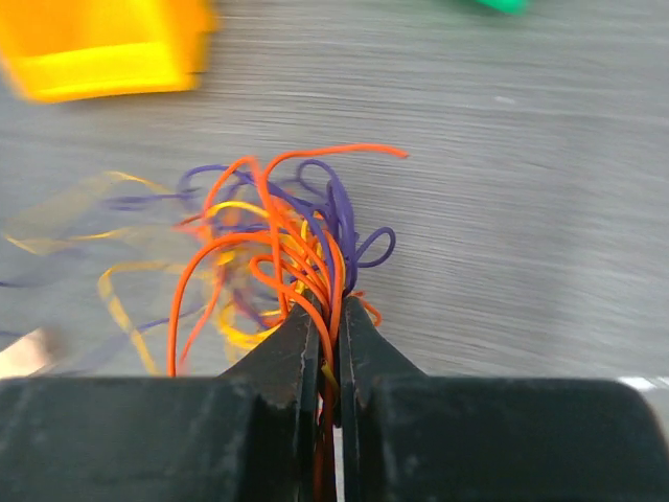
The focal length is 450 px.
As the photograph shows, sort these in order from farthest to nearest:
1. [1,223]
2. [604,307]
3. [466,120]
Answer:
[1,223] > [466,120] > [604,307]

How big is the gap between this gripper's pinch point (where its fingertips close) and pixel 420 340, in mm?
113

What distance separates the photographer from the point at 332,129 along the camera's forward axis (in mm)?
278

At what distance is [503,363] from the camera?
0.24m

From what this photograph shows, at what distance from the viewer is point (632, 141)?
0.776ft

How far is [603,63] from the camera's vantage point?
0.808 ft

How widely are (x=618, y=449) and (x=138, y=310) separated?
0.30m

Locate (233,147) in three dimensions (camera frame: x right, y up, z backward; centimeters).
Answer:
(-6.5, 6.6, -29.3)

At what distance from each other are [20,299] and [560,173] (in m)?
0.36

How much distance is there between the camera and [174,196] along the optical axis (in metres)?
0.30

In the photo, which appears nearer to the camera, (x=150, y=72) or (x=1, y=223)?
(x=150, y=72)

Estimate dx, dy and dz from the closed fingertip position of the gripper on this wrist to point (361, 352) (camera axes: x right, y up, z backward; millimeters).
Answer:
(7, -4, 57)

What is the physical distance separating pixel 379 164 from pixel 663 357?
0.582 ft

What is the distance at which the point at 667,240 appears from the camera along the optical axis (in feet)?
0.74

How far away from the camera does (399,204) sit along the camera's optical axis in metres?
0.26

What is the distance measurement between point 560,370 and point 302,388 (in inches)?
7.90

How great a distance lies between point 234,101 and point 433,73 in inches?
5.05

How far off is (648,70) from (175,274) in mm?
298

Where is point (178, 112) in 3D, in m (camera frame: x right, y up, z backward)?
(-0.106, 0.094, -0.307)

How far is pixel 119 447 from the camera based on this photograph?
3.1 centimetres

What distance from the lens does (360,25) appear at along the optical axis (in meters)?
0.28

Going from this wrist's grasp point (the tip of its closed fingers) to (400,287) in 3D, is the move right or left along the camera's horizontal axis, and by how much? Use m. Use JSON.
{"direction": "right", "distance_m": 0.038}

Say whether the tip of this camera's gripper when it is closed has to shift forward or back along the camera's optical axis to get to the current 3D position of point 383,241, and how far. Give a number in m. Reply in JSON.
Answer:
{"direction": "forward", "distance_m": 0.111}

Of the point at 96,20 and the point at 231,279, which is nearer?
the point at 231,279

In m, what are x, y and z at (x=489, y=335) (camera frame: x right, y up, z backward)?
(0.083, -0.045, -0.239)

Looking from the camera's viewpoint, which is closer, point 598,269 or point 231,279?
point 598,269

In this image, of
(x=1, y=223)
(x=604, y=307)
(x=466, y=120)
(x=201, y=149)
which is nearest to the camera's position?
(x=604, y=307)
